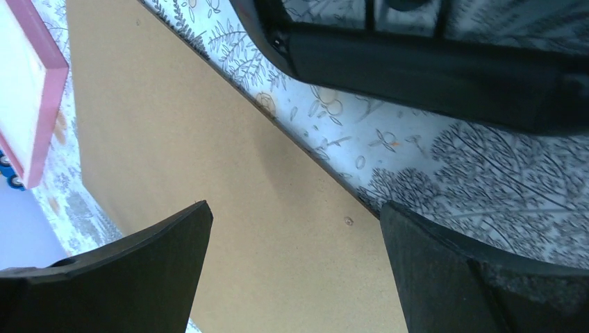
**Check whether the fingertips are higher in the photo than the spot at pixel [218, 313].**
Yes

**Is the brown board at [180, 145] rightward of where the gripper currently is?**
No

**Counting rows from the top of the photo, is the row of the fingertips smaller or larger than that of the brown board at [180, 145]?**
Larger

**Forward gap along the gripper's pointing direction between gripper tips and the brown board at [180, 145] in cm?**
8.6 centimetres

